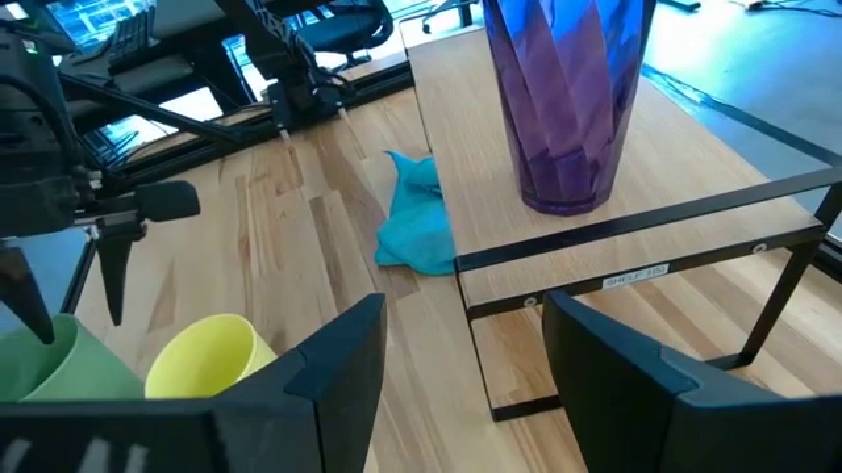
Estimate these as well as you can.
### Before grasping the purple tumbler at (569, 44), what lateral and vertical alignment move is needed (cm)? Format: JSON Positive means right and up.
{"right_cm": 5.3, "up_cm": 7.0}

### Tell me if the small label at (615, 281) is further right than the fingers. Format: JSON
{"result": true}

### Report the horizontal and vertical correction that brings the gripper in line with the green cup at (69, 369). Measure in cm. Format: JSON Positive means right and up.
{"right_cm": -27.2, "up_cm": -14.2}

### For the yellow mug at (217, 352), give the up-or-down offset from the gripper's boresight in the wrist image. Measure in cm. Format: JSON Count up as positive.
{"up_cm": -16.4}

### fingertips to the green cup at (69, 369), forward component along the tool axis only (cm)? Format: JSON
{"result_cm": 15.7}

